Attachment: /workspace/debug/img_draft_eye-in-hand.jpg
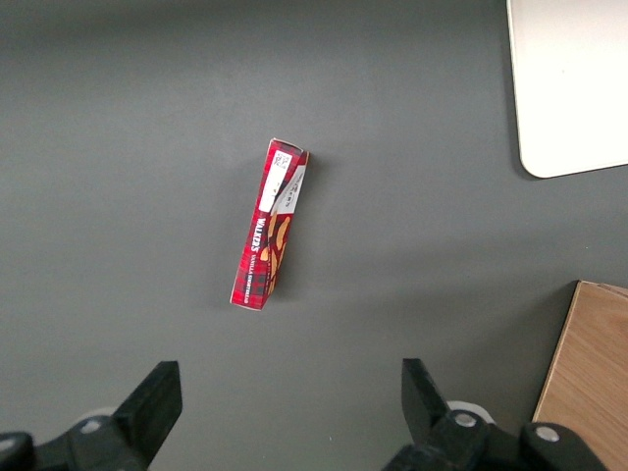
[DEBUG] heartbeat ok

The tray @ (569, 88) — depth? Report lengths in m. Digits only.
0.503

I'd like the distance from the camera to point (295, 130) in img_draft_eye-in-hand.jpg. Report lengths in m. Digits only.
0.538

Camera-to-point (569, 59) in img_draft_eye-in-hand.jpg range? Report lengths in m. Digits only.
0.497

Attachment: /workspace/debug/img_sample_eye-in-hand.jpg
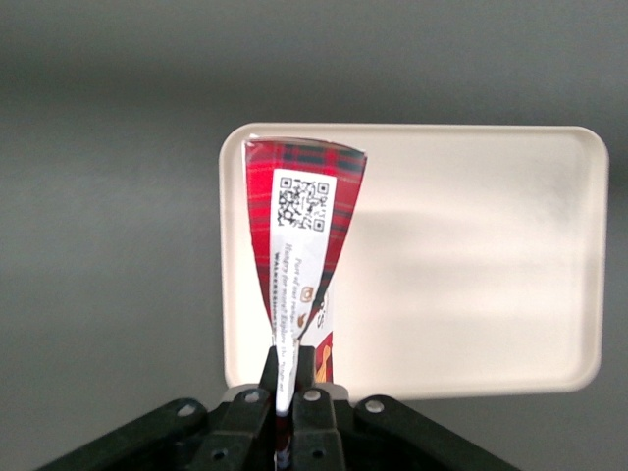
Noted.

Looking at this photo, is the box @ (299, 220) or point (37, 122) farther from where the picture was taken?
point (37, 122)

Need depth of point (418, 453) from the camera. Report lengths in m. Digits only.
0.090

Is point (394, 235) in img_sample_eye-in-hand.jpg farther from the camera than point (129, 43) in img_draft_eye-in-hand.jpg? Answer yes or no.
No.

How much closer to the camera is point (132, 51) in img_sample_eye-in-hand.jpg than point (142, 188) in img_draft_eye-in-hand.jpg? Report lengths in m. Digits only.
0.216

